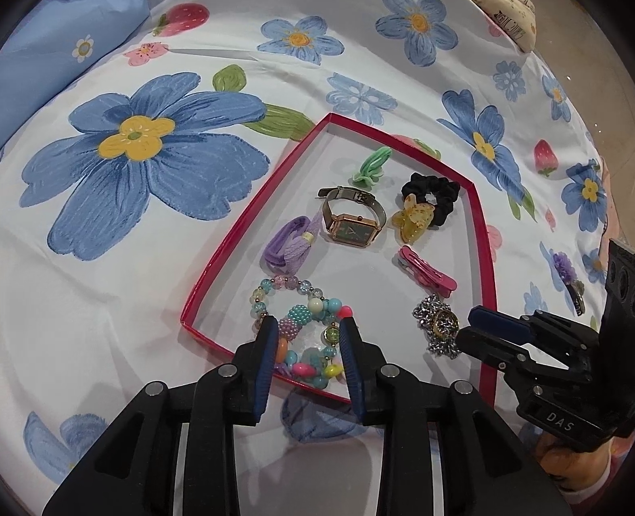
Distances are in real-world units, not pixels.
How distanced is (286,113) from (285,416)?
30.1 centimetres

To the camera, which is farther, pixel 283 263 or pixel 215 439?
pixel 283 263

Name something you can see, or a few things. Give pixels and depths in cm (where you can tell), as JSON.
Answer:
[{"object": "colourful bead bracelets", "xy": [303, 318]}, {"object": "blue pillow", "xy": [57, 56]}, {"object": "gold ring", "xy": [438, 326]}, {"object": "shallow red-rimmed tray", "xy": [255, 205], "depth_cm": 16.7}, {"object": "rose-gold watch", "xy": [352, 221], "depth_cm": 18.3}, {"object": "cream cushion", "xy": [509, 19]}]

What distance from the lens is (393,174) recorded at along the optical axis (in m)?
0.272

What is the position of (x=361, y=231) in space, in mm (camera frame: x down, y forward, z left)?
(-20, 190, -34)

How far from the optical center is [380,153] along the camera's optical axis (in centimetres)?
22.5

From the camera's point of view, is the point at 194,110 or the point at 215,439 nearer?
the point at 215,439

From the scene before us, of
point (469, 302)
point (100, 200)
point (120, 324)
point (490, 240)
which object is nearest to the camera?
point (120, 324)

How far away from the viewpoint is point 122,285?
0.384ft

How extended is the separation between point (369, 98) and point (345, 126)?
0.095m

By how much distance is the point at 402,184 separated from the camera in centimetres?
26.7

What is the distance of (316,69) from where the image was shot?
296 mm

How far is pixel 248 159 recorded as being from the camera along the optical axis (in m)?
0.205

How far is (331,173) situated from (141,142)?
0.636 feet

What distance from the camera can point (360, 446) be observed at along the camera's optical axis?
107mm

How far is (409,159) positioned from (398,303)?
7.95 inches

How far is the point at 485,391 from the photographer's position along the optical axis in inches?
5.36

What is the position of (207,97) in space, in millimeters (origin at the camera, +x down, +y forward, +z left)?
(-191, 230, 129)
